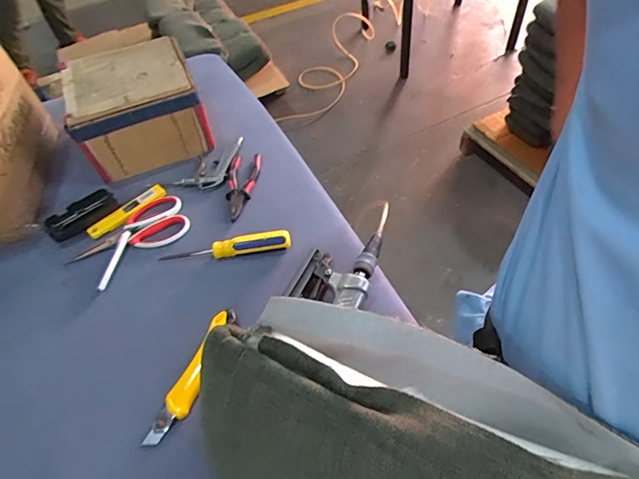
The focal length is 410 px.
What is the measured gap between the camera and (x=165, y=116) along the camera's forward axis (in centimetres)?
70.8

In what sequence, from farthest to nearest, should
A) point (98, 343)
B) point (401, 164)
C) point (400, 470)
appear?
point (401, 164) > point (98, 343) > point (400, 470)

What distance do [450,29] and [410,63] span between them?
50.3cm

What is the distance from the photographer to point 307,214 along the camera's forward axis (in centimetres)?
67.0

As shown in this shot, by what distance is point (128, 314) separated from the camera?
1.897 feet

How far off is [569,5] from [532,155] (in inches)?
51.14

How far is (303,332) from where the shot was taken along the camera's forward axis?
1.163 feet

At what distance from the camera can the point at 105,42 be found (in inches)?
90.32

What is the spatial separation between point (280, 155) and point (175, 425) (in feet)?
1.57

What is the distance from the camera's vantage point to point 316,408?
0.992 feet

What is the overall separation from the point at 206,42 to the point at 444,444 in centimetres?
201.9

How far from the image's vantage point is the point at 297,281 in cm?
56.7

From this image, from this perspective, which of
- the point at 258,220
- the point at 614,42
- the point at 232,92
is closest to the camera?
the point at 614,42

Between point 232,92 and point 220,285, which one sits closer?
point 220,285

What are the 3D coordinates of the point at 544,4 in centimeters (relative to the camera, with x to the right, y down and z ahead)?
(68.0, -70.9, 125.4)

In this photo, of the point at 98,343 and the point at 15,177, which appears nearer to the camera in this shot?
the point at 98,343

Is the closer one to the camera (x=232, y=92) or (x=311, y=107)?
(x=232, y=92)

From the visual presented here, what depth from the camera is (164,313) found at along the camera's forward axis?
583mm

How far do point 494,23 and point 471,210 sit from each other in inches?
58.18

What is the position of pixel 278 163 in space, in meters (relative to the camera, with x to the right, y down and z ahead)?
(-0.075, -0.137, 0.750)

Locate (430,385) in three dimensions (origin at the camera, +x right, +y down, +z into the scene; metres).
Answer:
(0.087, 0.114, 0.326)

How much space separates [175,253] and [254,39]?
1.81 meters

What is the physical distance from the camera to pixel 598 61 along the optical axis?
0.687 ft
